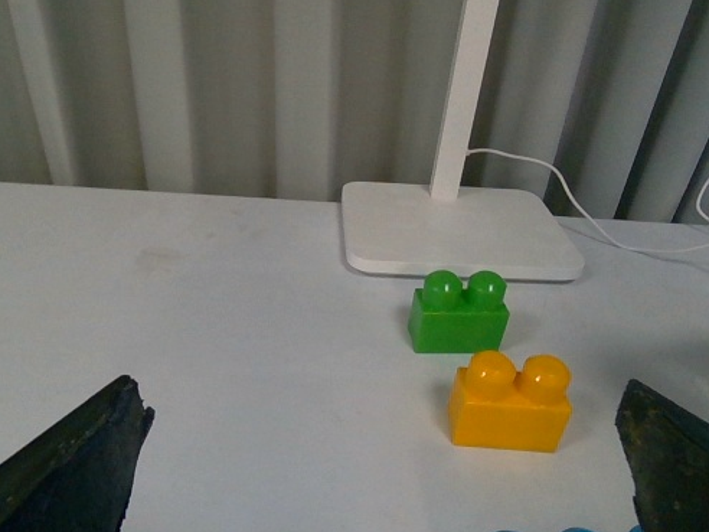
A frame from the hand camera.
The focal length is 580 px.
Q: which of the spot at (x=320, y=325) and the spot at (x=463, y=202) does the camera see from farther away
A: the spot at (x=463, y=202)
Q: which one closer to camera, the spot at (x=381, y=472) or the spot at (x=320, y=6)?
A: the spot at (x=381, y=472)
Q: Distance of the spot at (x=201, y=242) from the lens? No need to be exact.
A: about 547 mm
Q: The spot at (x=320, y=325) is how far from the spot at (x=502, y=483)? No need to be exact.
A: about 180 mm
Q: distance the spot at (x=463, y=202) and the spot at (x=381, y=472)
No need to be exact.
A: about 360 mm
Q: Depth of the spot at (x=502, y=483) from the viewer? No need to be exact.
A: about 329 mm
